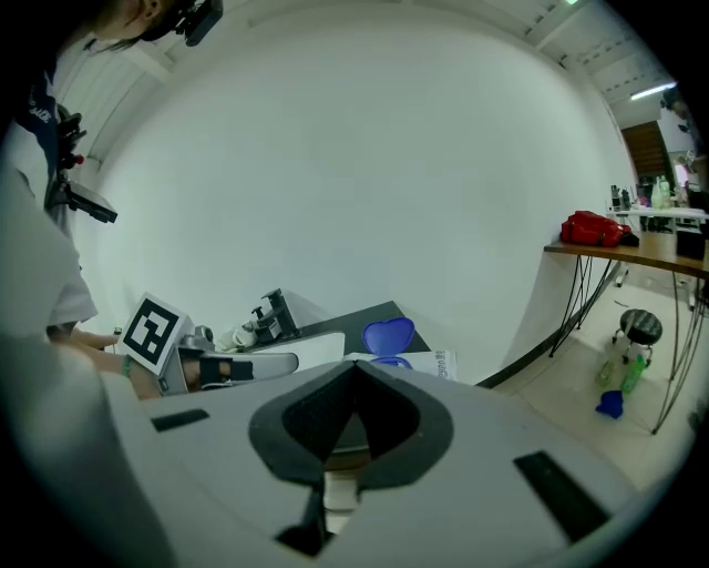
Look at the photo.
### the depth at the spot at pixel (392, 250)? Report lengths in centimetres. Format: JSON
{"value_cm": 59.0}

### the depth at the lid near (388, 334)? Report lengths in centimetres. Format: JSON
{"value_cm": 32.8}

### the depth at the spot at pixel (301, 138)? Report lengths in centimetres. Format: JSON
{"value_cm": 48.5}

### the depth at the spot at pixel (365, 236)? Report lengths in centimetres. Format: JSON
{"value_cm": 57.6}

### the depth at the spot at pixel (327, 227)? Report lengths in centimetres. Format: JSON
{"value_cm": 56.3}

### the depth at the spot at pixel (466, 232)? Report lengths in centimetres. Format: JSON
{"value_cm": 58.9}

